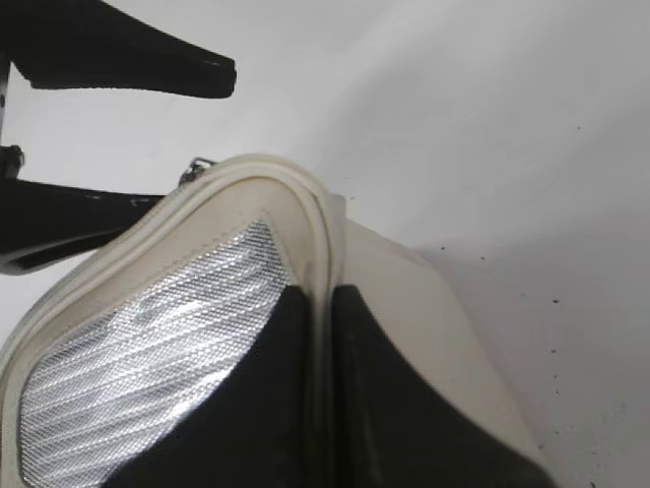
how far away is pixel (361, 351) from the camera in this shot About 8.8 cm
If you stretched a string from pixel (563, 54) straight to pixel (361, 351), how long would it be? About 18.5 cm
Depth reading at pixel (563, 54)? About 21.5 cm
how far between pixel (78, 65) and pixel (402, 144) About 14.6 cm
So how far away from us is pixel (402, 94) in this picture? About 25.2 cm
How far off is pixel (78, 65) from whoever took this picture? About 16.0 cm
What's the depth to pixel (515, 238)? About 21.4 cm
